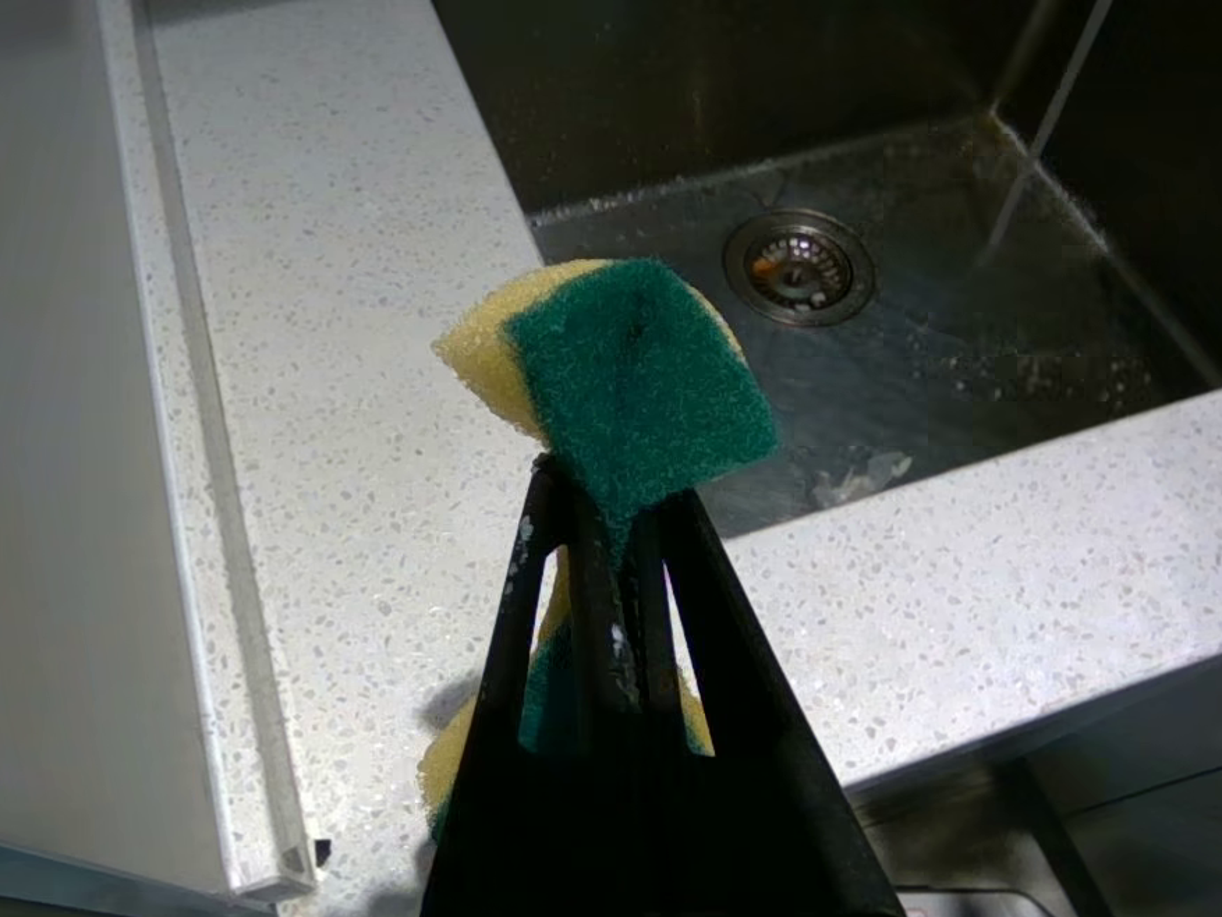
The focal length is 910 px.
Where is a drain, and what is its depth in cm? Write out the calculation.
Pixel: (796, 255)
Edges: (725, 268), (872, 268)
Size in the image = 872 - 725 = 147 px
Actual size ≈ 11.7 cm
Distance from the camera = focal length · actual size / size in the image = 910 · 11.7 / 147 = 72.4 cm
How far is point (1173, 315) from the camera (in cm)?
67.5
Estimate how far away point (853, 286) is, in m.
0.703
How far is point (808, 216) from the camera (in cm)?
73.5
